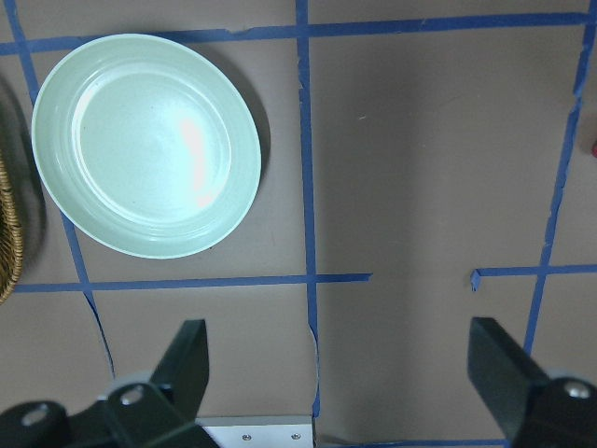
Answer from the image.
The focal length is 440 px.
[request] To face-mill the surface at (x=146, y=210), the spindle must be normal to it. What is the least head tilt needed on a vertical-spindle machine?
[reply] Approx. 6°.
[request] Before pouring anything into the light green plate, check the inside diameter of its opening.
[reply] Approx. 18.6 centimeters.
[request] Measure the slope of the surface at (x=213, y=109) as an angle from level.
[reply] Approx. 15°.
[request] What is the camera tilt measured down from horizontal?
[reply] Approx. 66°.
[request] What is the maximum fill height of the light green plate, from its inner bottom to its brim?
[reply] Approx. 1.8 centimeters.
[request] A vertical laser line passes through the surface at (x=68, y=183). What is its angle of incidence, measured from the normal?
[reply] Approx. 28°.
